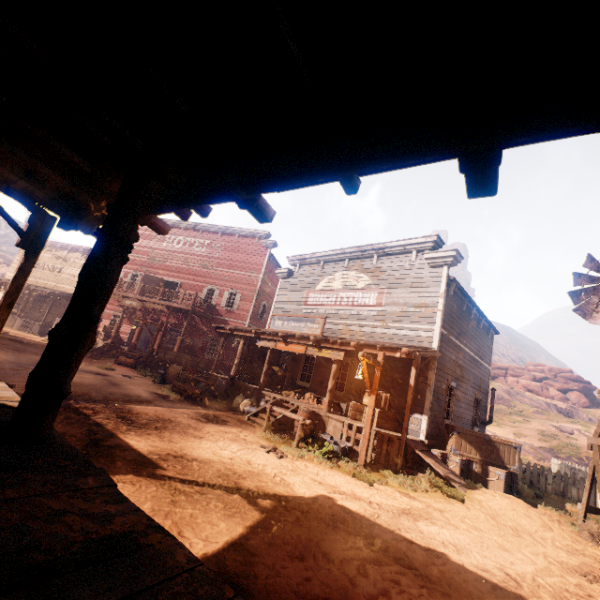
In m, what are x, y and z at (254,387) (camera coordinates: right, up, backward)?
(-2.20, -4.24, -14.52)

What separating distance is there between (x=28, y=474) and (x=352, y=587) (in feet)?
11.0

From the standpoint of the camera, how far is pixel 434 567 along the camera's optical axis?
4.14 m

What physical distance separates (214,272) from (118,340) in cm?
1001

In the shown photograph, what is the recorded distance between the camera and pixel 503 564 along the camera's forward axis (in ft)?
15.7

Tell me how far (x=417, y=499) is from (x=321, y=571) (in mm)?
4782

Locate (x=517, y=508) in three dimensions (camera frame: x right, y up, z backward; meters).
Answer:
(5.43, -5.20, -7.47)

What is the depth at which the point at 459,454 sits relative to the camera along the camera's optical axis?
9.87 m

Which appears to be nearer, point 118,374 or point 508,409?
point 118,374

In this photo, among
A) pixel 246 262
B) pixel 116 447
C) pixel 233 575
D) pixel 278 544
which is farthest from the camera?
pixel 246 262

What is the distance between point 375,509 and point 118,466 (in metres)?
4.62

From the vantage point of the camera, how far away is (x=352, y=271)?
600 inches

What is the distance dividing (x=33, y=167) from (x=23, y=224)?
9754 centimetres

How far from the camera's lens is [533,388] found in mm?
47094

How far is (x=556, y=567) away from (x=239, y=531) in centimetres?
567

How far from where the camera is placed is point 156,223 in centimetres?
420

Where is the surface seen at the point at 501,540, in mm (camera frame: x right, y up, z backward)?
(3878, -4637, -5785)

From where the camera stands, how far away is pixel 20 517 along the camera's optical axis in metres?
1.56

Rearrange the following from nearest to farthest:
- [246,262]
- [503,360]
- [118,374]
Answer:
[118,374], [246,262], [503,360]

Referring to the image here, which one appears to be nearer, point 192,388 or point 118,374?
point 192,388

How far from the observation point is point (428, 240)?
1255 centimetres

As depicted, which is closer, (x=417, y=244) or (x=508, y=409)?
(x=417, y=244)

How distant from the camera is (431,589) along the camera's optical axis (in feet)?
11.9
